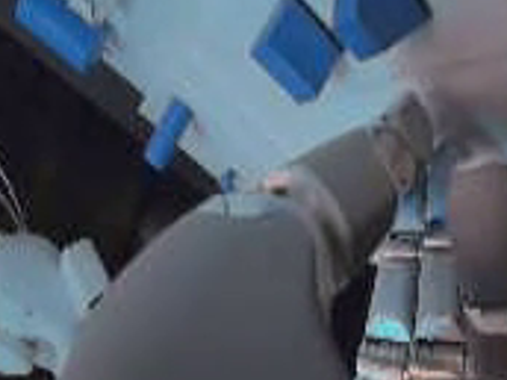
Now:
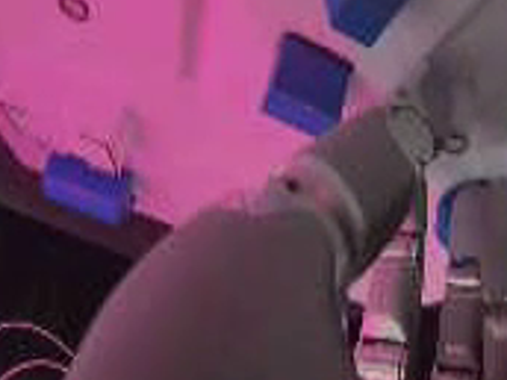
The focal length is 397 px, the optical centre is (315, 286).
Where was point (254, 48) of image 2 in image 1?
out of view
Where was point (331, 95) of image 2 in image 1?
[318, 73]
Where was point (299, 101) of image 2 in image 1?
[289, 67]
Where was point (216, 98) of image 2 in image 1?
[210, 8]
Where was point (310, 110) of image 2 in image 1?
[297, 79]
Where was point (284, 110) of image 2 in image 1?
[273, 65]
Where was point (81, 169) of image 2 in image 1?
[58, 4]
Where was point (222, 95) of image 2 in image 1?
[217, 8]
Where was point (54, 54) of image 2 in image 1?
out of view
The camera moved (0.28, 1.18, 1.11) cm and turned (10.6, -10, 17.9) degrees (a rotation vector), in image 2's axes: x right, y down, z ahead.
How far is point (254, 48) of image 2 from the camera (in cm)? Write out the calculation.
In image 1: out of view, so can't triangulate
Estimated depth ≈ 11.4 cm
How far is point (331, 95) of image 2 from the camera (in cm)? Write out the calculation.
In image 1: (318, 73)
Lens distortion: too large to triangulate
Estimated depth ≈ 10.3 cm
